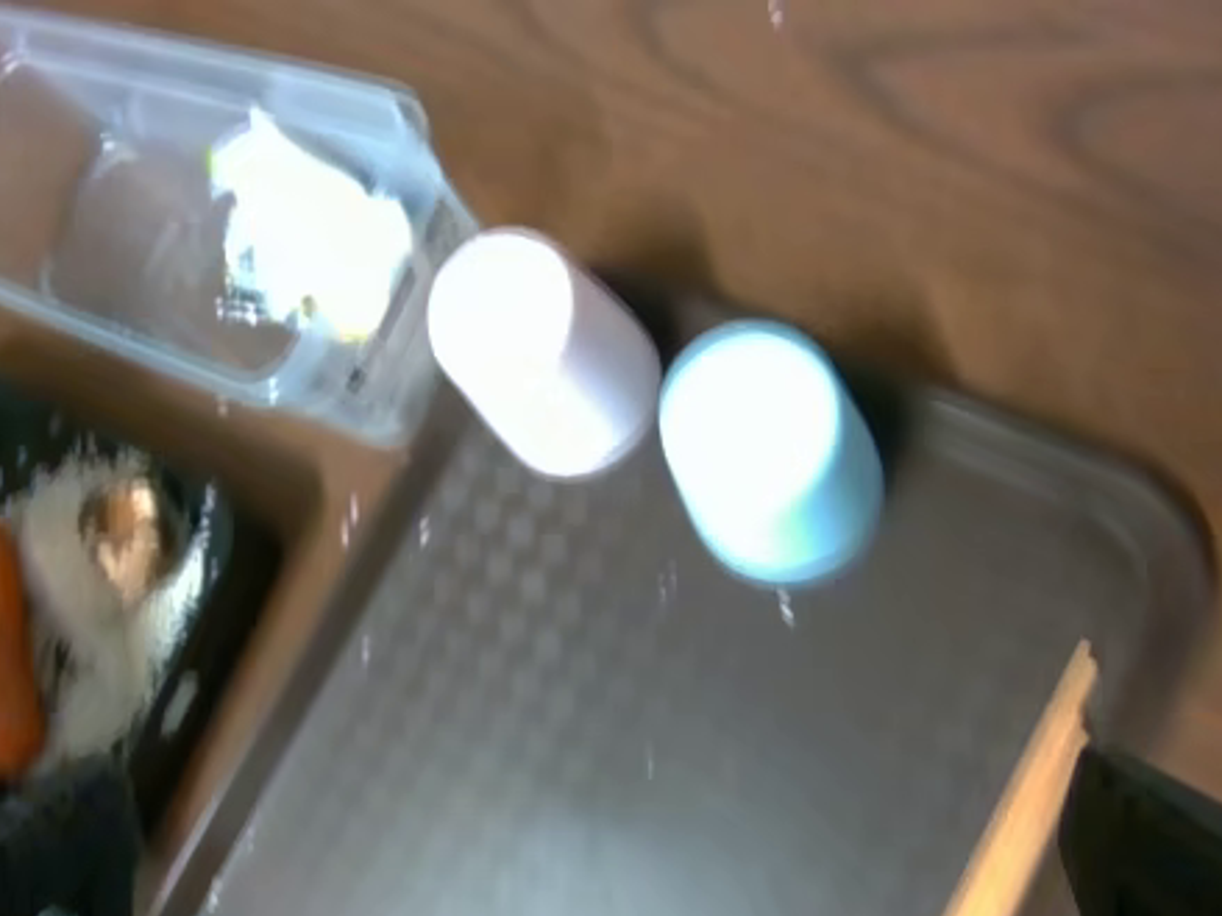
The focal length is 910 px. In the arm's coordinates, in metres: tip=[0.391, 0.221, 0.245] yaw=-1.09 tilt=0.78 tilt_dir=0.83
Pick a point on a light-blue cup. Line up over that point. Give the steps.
Light-blue cup: at (769, 446)
Going straight down, the gripper lands at: (830, 788)
Offset right in the picture ≈ -0.004 m
Offset up in the picture ≈ 0.100 m
Picture right, in the arm's axes = (cos(yaw), sin(yaw)) = (cos(-1.09), sin(-1.09)) = (0.462, -0.887)
Picture up, in the arm's axes = (-sin(yaw), cos(yaw)) = (0.887, 0.462)
Move = offset right × picture right + offset up × picture up = -0.004 × (0.462, -0.887) + 0.100 × (0.887, 0.462) = (0.087, 0.050) m
Goal = tip + move = (0.391, 0.221) + (0.087, 0.050) = (0.478, 0.271) m
Distance to move = √(0.087² + 0.050²) = 0.100 m
Lined up before the move (within 0.02 m)? 0.100 ≥ 0.02, so no
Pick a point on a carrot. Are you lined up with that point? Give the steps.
Carrot: at (4, 680)
Going straight down, the gripper lands at: (830, 788)
Offset right in the picture ≈ -0.379 m
Offset up in the picture ≈ 0.044 m
Picture right, in the arm's axes = (cos(yaw), sin(yaw)) = (cos(-1.09), sin(-1.09)) = (0.462, -0.887)
Picture up, in the arm's axes = (-sin(yaw), cos(yaw)) = (0.887, 0.462)
Move = offset right × picture right + offset up × picture up = -0.379 × (0.462, -0.887) + 0.044 × (0.887, 0.462) = (-0.136, 0.357) m
Goal = tip + move = (0.391, 0.221) + (-0.136, 0.357) = (0.255, 0.578) m
Distance to move = √((-0.136)² + 0.357²) = 0.382 m
Lined up (within 0.02 m)? 0.382 ≥ 0.02, so no
